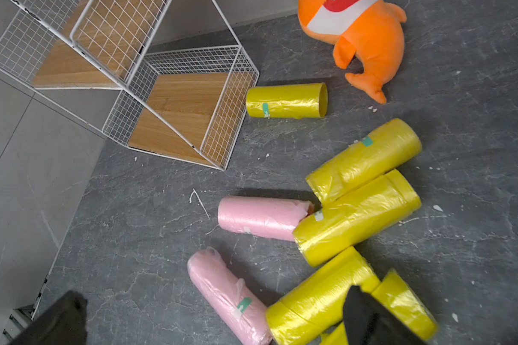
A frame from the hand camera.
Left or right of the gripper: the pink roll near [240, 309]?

Hmm, right.

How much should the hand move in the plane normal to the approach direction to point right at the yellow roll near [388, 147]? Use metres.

You'd move 0.201 m to the right and 0.076 m down.

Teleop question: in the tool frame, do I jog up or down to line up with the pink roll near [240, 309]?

In the tool frame, pointing straight at the pink roll near [240, 309] requires the gripper to move down.

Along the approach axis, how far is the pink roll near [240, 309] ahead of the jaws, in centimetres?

17.3 cm more.

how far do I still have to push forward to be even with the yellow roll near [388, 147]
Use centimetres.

24.9 cm.

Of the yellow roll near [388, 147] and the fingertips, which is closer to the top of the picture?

The yellow roll near [388, 147] is closer to the top edge than the fingertips.

